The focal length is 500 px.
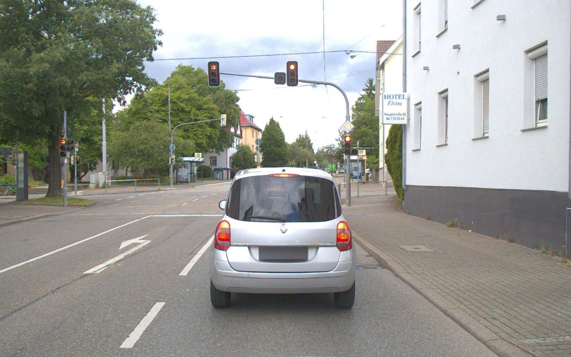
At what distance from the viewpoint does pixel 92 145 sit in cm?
5865

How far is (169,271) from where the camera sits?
25.7 ft

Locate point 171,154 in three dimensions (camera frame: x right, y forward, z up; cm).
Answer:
(-1076, 4687, 220)

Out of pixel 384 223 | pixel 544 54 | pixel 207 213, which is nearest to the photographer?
pixel 544 54

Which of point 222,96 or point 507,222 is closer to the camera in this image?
point 507,222

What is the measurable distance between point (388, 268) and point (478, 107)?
5.40 m

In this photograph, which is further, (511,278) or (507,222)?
(507,222)

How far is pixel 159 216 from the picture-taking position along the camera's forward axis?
692 inches

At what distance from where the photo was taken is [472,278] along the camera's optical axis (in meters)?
6.98

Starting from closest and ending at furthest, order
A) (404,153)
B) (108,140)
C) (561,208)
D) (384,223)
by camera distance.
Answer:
(561,208) < (384,223) < (404,153) < (108,140)

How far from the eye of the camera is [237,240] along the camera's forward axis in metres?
5.29

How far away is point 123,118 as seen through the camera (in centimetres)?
7187

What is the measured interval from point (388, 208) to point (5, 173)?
45.3 meters

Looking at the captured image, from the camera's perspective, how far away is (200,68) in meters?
72.8

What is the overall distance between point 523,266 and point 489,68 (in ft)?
16.2

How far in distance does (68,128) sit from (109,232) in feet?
38.7

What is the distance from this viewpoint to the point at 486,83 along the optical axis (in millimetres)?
11494

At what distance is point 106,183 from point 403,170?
115ft

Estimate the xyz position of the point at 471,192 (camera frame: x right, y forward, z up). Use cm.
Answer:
(439, 1175, -31)

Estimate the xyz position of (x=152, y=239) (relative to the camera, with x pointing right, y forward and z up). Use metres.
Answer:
(-3.06, 11.51, -1.34)

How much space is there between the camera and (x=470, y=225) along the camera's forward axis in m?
11.9

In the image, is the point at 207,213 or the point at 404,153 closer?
the point at 404,153

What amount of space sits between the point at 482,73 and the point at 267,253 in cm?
822
